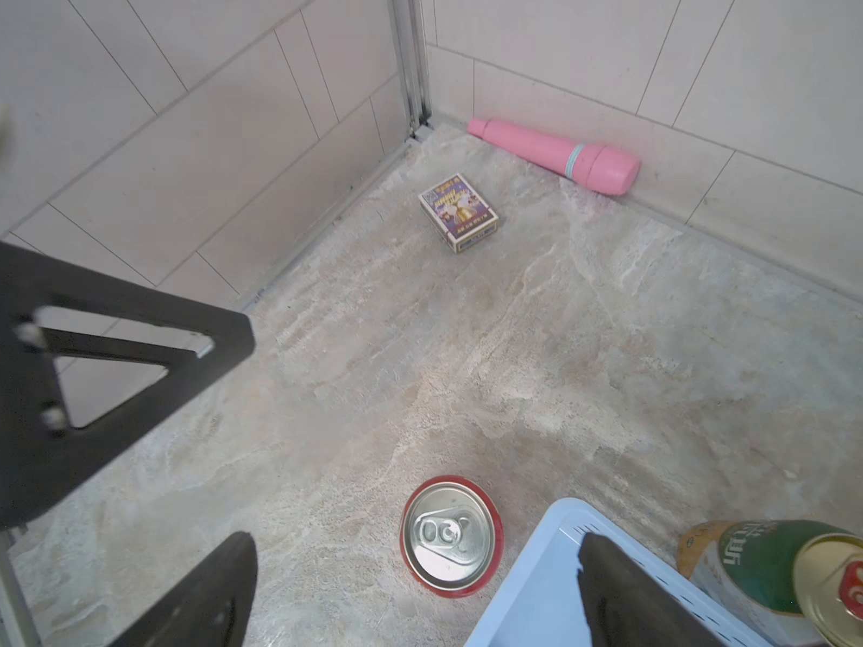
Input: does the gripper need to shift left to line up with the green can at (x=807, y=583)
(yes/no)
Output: No
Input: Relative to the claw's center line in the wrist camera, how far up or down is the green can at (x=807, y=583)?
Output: Down by 3.5 inches
